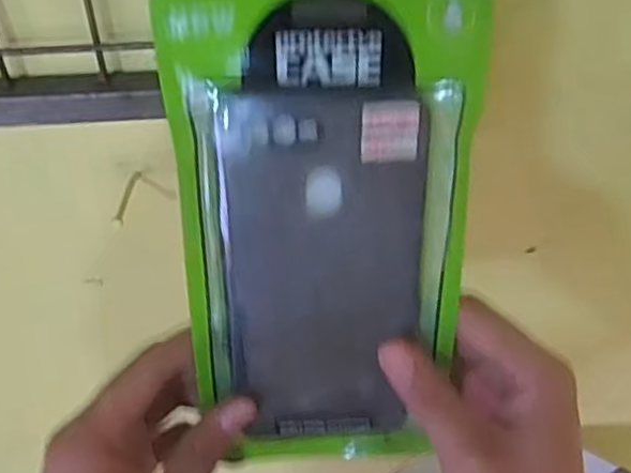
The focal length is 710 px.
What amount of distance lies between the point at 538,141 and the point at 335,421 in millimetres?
302

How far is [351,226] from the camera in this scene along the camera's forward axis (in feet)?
0.878

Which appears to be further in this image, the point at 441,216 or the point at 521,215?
the point at 521,215

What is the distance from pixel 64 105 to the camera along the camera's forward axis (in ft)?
1.311

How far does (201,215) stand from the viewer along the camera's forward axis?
0.875 ft

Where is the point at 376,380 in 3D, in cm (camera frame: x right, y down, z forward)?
(2.6, 6.2, 30.0)

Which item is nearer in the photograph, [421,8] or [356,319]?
[421,8]

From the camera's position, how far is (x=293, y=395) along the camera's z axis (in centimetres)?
30.3

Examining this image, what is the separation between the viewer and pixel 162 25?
0.232 m

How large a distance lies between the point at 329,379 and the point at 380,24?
147 mm

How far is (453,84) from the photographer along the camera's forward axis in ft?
0.818

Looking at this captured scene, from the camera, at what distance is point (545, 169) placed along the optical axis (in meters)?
0.538

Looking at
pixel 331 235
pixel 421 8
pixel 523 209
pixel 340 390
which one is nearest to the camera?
pixel 421 8

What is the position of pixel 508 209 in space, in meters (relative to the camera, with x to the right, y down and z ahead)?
(0.154, -0.022, 0.557)

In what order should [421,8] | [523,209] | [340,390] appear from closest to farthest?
[421,8]
[340,390]
[523,209]

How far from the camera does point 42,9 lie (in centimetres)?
38.1

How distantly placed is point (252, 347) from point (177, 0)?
0.135 m

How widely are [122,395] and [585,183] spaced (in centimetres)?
40.5

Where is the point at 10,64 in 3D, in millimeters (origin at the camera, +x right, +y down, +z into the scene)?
(-169, -95, 403)

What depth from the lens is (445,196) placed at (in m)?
0.270

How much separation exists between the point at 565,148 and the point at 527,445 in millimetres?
309

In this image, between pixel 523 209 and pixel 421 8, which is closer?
pixel 421 8

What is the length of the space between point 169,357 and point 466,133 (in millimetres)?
154
